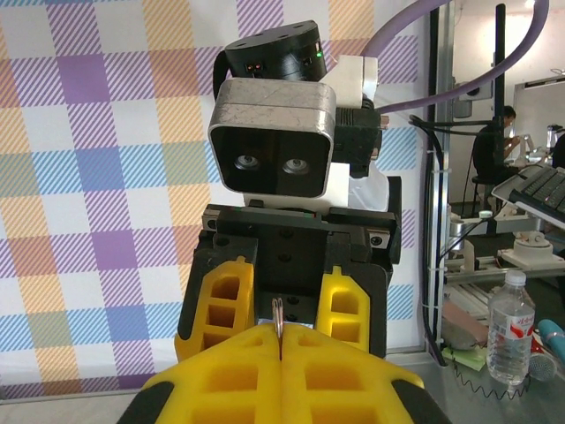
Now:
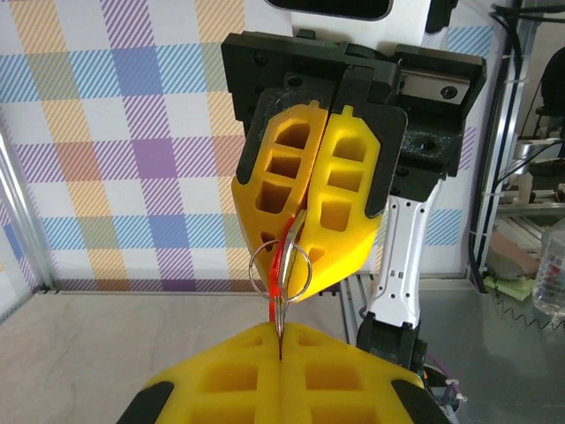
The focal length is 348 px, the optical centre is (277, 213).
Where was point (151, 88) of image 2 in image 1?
[113, 184]
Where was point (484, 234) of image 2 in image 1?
[435, 307]
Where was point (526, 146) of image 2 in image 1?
[459, 225]
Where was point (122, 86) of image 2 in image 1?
[84, 182]
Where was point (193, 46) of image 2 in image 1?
[155, 146]
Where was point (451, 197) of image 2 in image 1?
[402, 273]
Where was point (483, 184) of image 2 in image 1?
[428, 259]
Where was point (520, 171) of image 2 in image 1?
[457, 247]
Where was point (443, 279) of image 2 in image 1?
[405, 354]
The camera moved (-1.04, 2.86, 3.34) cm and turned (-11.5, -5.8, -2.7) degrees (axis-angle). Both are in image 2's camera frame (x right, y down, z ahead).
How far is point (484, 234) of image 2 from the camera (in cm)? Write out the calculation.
Same point in image 1: (435, 307)
Lens distortion: small
Corrected for the turn = (435, 307) rotated by (11.5, 5.8, 2.7) degrees = (470, 246)
Parallax in x = 470 − 484 = -14 px
Pixels from centre = 470 − 277 = 193 px
Depth = (focal length × move right − pixels from centre × move ahead) / parallax = (348 × (-1.04) − 193 × 3.34) / (-14) = (-361.92 − 644.62) / (-14) = -1006.54 / (-14) = 71.9 cm
